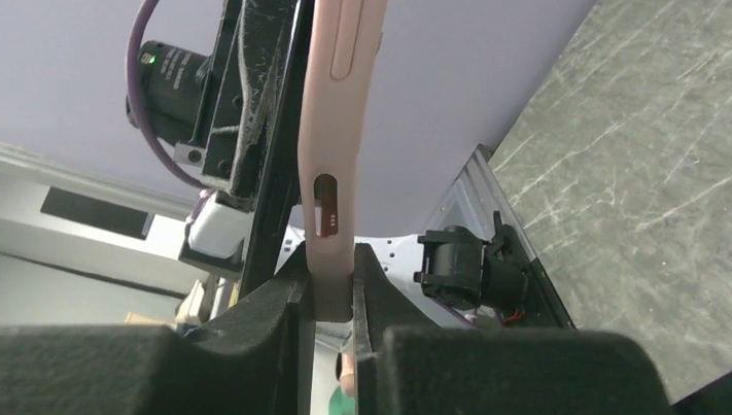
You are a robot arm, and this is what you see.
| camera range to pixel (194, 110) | 10.6 inches |
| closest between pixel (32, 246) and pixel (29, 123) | pixel (29, 123) |
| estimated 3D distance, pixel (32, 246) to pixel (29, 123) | 114.5 inches |
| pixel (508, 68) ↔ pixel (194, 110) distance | 22.5 inches |
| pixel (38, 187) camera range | 123.2 inches |
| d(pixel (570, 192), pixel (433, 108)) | 10.8 inches |
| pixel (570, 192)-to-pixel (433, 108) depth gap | 7.3 inches |
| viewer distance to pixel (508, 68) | 27.9 inches |
